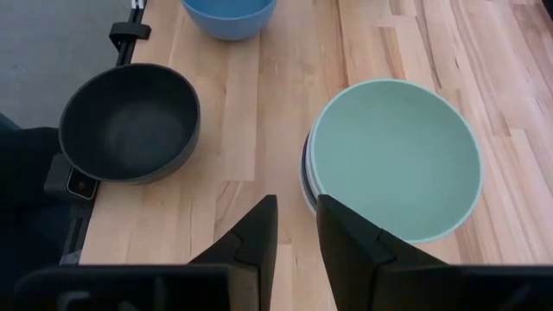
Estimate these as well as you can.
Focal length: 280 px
With 0.3 meters more along my pointing direction, would I still be short of the mint green bowl @ (394,155)?
no

Find the left/right offset of the mint green bowl @ (394,155) relative to the tips of the gripper.
right: 0.112 meters

Please estimate how far the blue bowl @ (231,20) lies ahead of the gripper tips along its pointing axis.
0.324 meters

Is the gripper more to the left than the blue bowl @ (231,20) is?
no

